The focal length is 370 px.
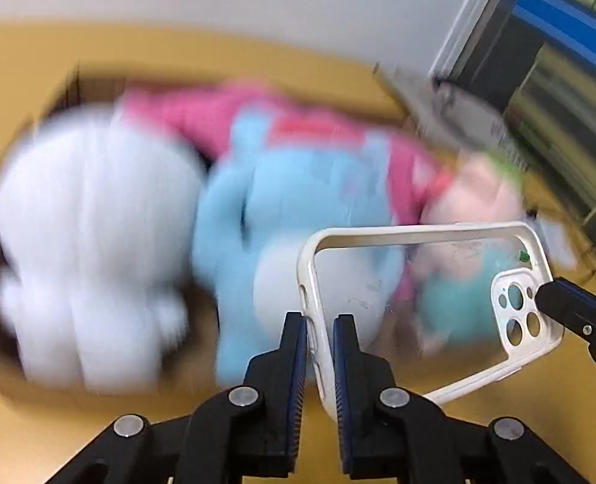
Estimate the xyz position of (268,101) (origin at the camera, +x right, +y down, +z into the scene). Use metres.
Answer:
(-0.029, -0.132, 0.334)

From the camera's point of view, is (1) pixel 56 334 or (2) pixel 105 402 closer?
(1) pixel 56 334

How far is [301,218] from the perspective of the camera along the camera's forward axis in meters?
0.228

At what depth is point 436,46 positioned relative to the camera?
932mm

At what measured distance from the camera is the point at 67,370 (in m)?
0.197

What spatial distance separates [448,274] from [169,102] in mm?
311

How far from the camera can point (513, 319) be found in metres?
0.167

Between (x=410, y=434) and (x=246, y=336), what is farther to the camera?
(x=246, y=336)

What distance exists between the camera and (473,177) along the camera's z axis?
11.42 inches

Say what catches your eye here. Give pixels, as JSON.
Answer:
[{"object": "clear phone case", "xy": [415, 291]}]

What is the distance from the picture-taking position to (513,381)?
1.109 feet

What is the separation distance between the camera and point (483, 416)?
30.0 centimetres

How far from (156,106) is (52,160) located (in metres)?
0.192

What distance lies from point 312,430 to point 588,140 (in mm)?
886

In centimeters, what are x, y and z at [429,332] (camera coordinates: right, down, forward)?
(11.3, 8.0, 30.3)

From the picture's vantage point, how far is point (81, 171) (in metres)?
0.180

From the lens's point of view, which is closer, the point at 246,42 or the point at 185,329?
the point at 185,329

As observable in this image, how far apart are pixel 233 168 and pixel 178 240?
61 millimetres
